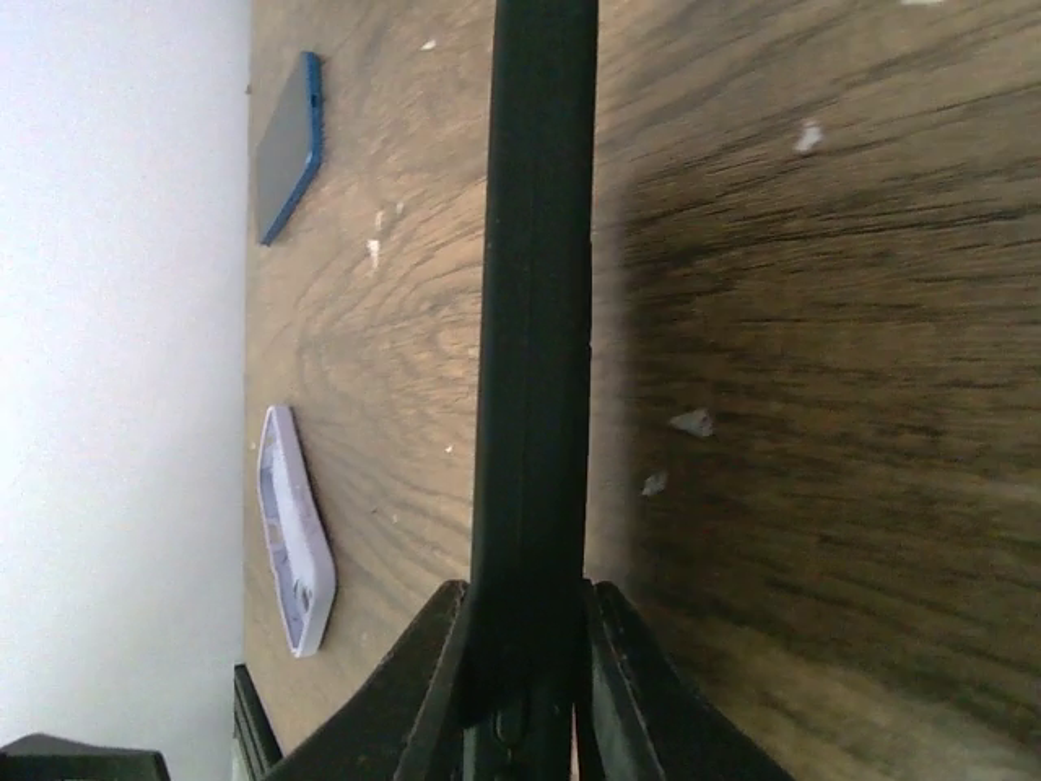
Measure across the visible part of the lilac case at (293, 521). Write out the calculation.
True size: about 15.2 cm
Opposite edges: (272, 407), (317, 646)
Size in pixels = sqrt((317 - 272)^2 + (646 - 407)^2) = 243 px
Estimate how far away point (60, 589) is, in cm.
56.7
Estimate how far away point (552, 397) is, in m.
0.071
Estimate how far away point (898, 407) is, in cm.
9.0
